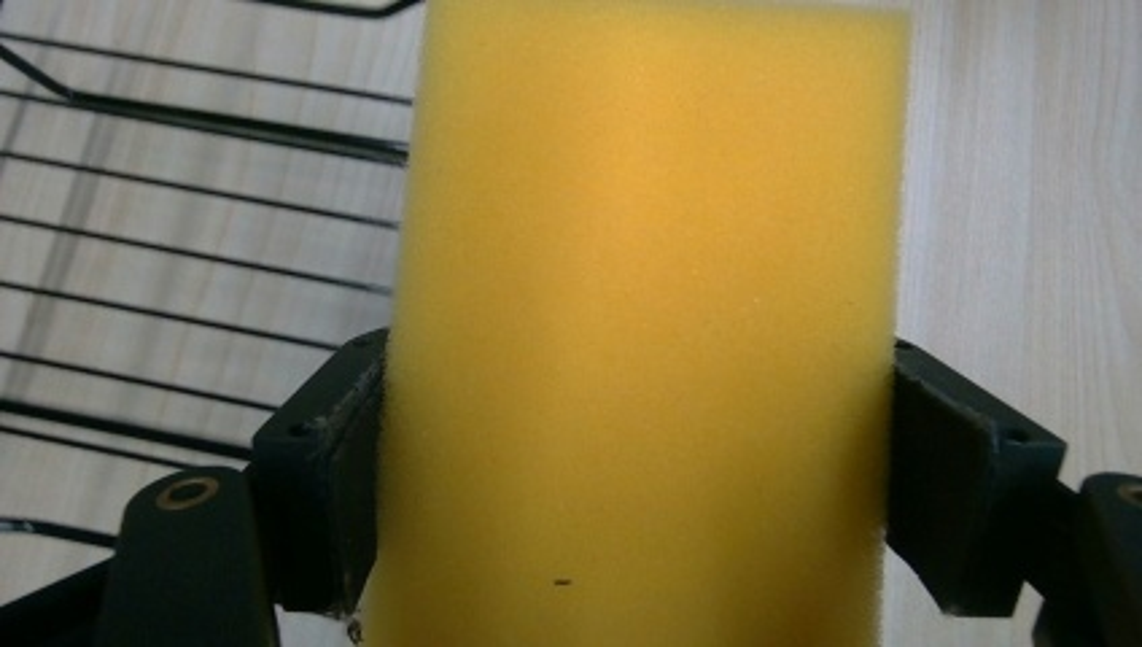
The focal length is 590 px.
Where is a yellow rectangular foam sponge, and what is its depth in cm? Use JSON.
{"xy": [639, 349], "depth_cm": 7.2}
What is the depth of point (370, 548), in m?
0.078
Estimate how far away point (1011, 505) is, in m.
0.066
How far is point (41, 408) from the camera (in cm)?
17.9
